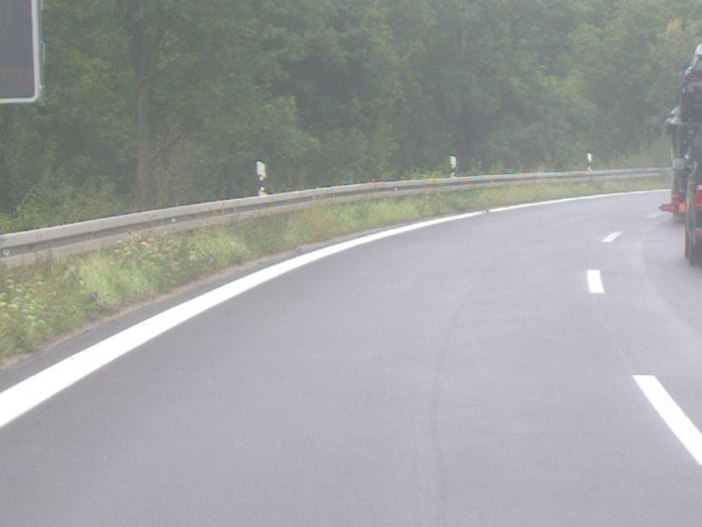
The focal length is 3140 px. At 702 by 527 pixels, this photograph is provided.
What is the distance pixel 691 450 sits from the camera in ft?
51.5

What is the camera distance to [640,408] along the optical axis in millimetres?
18482

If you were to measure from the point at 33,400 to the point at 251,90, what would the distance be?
47.7 m

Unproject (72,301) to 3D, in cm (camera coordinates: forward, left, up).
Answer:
(2435, 216, -29)

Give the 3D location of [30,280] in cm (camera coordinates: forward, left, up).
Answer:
(2347, 240, -13)

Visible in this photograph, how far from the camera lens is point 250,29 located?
67477 mm

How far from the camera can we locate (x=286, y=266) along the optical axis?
37.3 m

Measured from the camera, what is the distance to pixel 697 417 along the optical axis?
58.7ft

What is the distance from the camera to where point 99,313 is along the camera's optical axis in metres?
25.2

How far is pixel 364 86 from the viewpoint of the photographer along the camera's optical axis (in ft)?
260

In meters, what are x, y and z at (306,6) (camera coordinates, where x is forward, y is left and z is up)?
(77.21, 1.10, 6.28)

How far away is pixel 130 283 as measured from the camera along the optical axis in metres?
28.4

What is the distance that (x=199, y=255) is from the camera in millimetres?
31309
